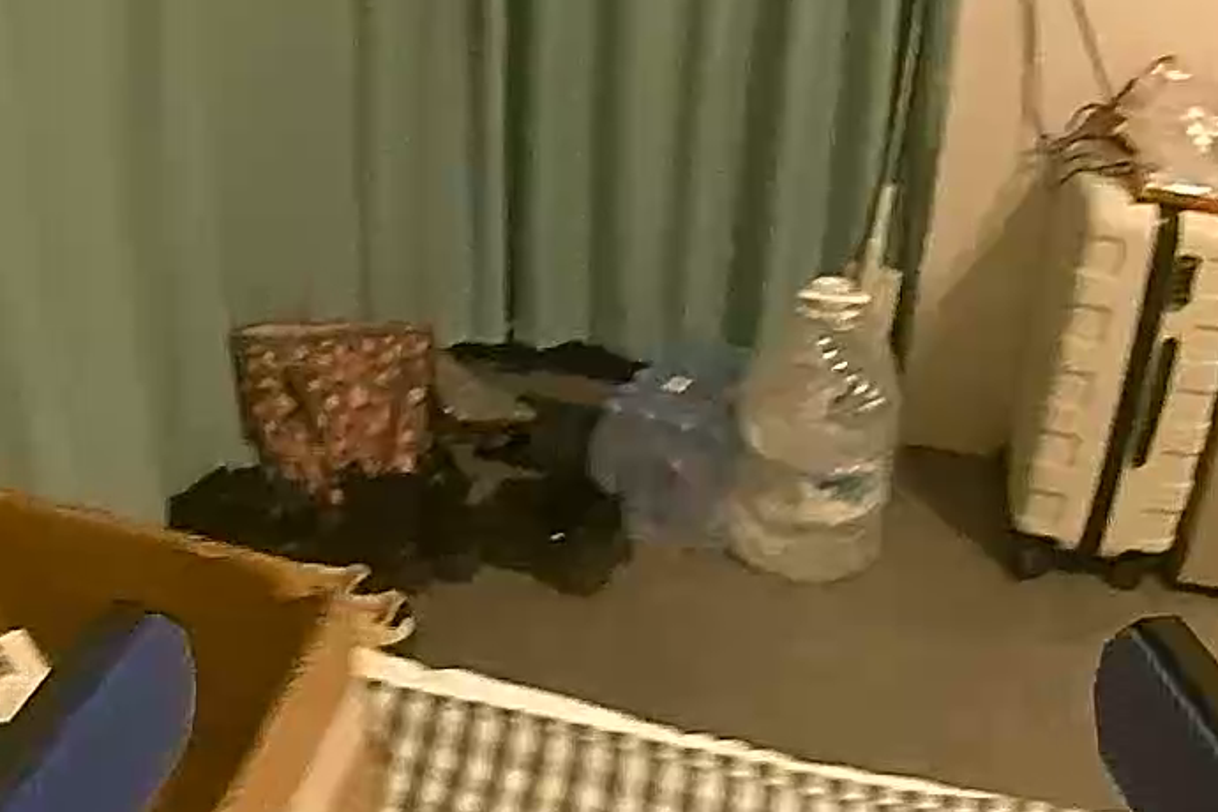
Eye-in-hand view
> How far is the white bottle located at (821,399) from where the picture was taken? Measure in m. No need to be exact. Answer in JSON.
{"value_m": 1.5}
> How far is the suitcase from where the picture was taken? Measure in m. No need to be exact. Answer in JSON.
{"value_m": 1.5}
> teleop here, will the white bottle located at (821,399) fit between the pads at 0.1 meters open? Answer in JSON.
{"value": false}
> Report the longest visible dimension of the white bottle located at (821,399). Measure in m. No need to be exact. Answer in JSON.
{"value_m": 0.5}
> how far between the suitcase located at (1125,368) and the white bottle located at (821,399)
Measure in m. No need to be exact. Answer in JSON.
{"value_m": 0.5}
